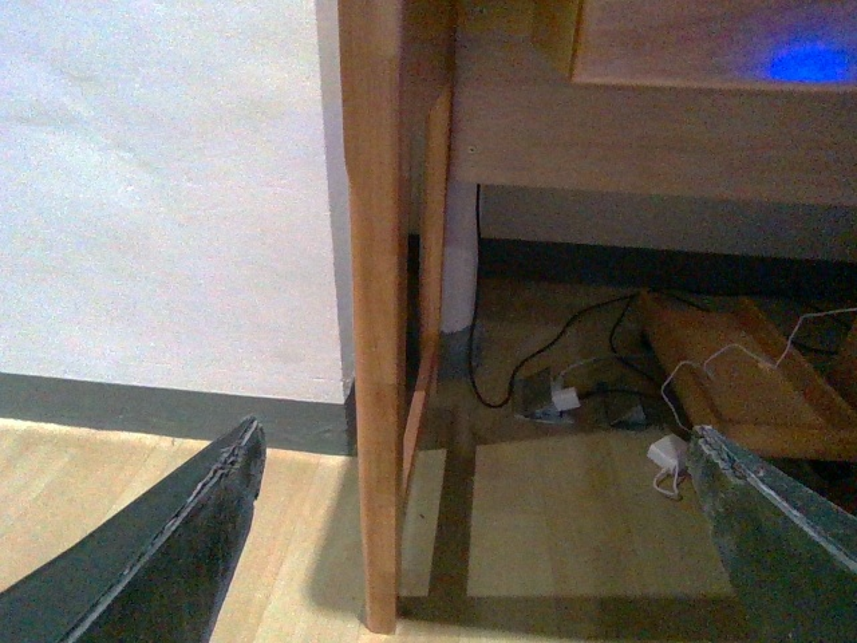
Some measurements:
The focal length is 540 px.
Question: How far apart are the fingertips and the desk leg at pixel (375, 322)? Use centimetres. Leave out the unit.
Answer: 30.8

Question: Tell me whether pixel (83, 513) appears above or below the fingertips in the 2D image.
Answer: below

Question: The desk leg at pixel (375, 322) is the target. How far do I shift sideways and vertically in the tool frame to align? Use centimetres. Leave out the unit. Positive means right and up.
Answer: (-4.8, -12.8)

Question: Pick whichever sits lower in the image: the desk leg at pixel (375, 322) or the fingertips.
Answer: the fingertips

